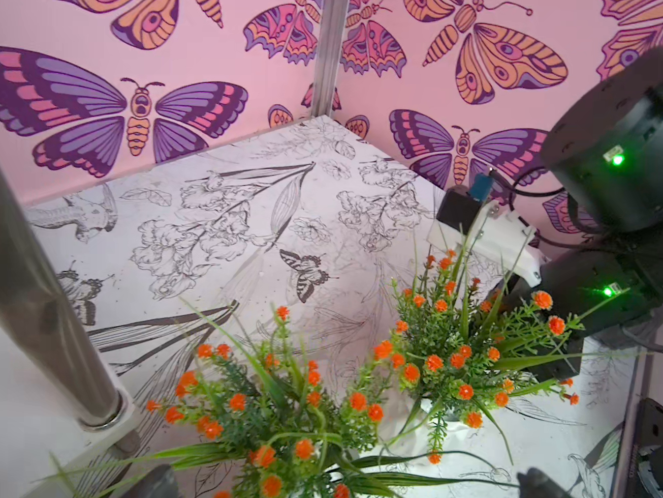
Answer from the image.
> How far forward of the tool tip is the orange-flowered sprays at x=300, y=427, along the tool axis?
6.8 cm.
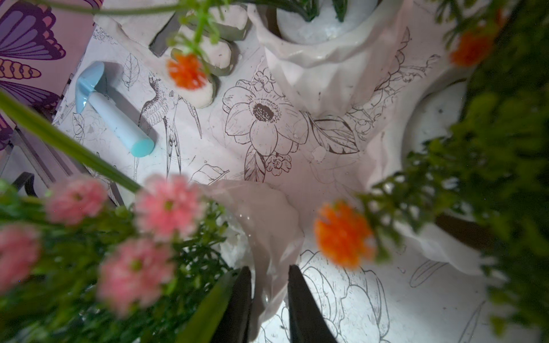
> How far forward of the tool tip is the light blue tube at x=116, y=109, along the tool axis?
17.5 cm.
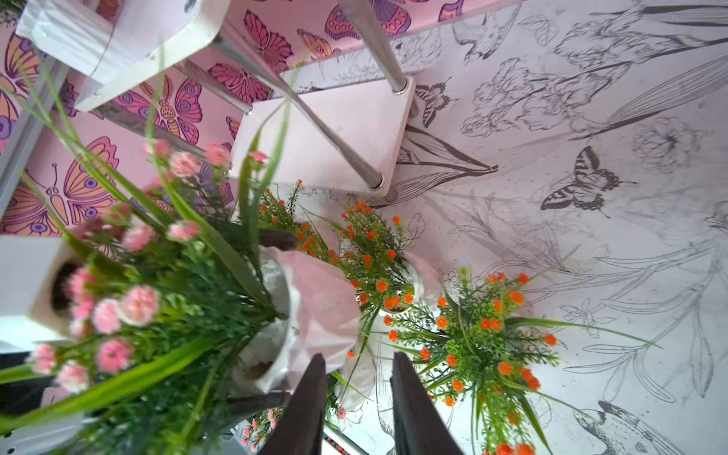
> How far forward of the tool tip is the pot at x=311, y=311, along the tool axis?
5.3 cm.
